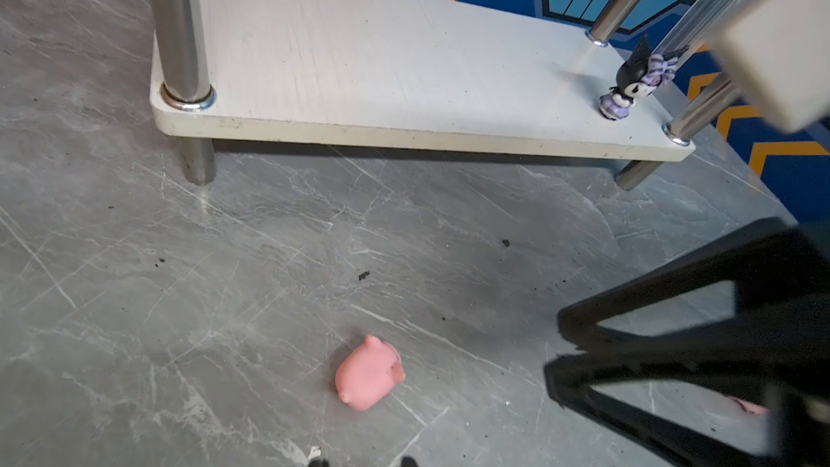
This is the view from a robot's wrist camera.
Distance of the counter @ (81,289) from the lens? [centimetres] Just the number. 21.5
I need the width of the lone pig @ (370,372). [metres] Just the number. 0.042
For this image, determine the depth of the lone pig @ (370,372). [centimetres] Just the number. 21.1
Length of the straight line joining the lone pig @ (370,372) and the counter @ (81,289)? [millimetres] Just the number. 176
